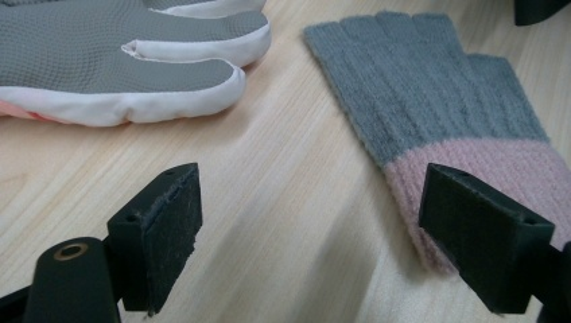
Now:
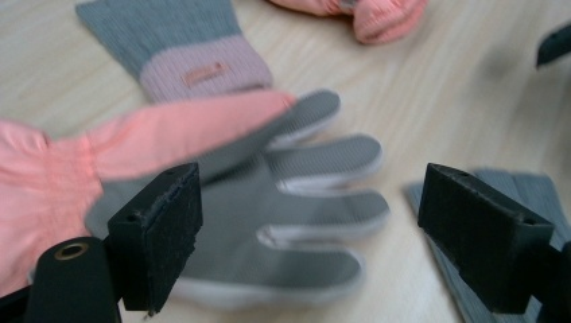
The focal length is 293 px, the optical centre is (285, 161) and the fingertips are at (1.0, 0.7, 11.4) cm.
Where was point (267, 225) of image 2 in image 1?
[134, 41]
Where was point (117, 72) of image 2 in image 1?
out of view
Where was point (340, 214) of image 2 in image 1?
[216, 32]
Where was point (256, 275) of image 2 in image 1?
[122, 83]
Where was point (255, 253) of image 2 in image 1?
[119, 65]
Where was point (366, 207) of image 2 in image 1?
[246, 23]
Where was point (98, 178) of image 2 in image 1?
out of view
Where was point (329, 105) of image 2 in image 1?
out of view
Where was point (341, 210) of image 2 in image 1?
[218, 29]
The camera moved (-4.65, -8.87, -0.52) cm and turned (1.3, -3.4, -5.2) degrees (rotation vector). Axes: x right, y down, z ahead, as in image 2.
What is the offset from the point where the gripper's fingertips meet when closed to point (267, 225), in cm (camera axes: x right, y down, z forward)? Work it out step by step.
Match in image 1: (134, 41)
Lens distortion: small
With the camera's turn undone = (134, 41) rotated by (-1.3, 3.4, 5.2) degrees = (167, 40)
Parallax in y = 40 - 225 = -185 px
Pixels from centre = 40 - 161 = -121 px
Depth = (focal length * move down - pixels from centre * move ahead) / parallax = (293 * (-8.87) - (-121) * (-0.52)) / (-185) = (-2598.91 - 62.92) / (-185) = -2661.83 / (-185) = 14.4 cm
Right of the camera = (x - centre x) * depth / focal length = (267 - 285) * 14.4 / 293 = -0.9 cm
Down from the camera = (y - centre y) * depth / focal length = (225 - 161) * 14.4 / 293 = 3.1 cm
Offset = (right, down, depth) - fingertips = (-0.9, 3.1, 14.4) - (1.0, 0.7, 11.4) = (-1.9, 2.4, 3.0) cm
Between the fingers? no
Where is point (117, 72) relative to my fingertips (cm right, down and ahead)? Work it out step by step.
Match in image 1: out of view, so can't triangulate
Depth by eye ~ 21.6 cm
Right of the camera ~ -12.5 cm
Down from the camera ~ -6.7 cm
Offset = (right, down, depth) - fingertips = (-12.5, -6.7, 21.6) - (1.0, 0.7, 11.4) = (-13.5, -7.4, 10.2) cm
Between the fingers? no
